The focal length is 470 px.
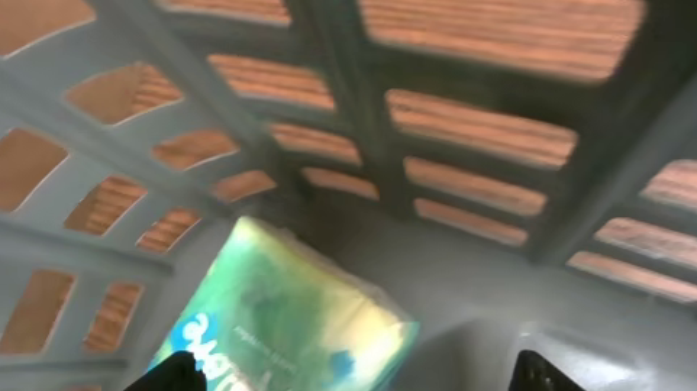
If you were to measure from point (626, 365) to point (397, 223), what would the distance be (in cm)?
6.4

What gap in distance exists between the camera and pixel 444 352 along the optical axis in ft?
0.395

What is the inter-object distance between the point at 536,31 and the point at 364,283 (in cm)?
10.9

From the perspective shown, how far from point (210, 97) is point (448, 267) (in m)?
0.072

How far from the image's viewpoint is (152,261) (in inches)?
5.21

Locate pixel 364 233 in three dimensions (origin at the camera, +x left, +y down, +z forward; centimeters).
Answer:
(-0.4, 1.1, 13.0)

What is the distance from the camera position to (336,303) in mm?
112

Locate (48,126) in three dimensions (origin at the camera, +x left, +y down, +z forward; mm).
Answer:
(55, -13, 85)

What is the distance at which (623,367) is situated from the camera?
0.360ft

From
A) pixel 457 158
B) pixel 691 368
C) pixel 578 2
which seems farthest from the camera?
pixel 578 2

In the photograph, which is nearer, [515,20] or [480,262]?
[480,262]

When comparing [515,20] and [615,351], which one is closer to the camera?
[615,351]

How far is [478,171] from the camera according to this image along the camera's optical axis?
80mm

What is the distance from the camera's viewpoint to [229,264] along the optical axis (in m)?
0.119

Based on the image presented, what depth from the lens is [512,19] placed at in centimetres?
16.8

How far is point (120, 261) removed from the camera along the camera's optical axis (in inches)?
4.80

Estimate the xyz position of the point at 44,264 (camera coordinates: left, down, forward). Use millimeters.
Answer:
(69, 16, 103)

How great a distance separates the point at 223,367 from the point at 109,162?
0.179 feet

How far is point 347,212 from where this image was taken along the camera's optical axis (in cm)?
13.2

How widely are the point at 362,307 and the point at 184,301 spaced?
2.40 inches

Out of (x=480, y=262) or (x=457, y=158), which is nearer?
(x=457, y=158)

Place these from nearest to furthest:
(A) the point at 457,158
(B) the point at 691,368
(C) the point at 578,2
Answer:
(A) the point at 457,158
(B) the point at 691,368
(C) the point at 578,2
